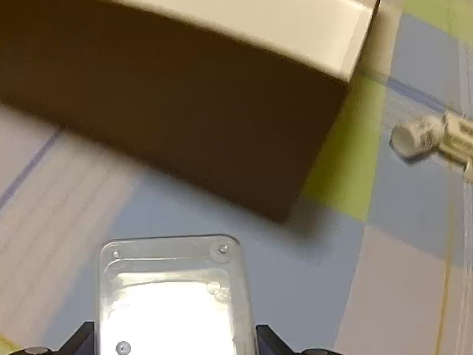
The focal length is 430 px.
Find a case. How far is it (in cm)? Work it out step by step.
Pixel: (173, 341)
Opposite edges: (97, 344), (255, 344)
Apparent span = 255 − 97 = 158 px
True span ≈ 4.7 cm
Depth = focal length × true span ÷ apparent span = 430 × 4.7 ÷ 158 = 12.8 cm
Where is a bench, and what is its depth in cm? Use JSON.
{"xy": [50, 209], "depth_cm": 25.3}
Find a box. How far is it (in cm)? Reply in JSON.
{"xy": [166, 54], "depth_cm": 19.3}
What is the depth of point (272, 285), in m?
0.238
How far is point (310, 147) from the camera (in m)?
0.196
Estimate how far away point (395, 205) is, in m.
0.275
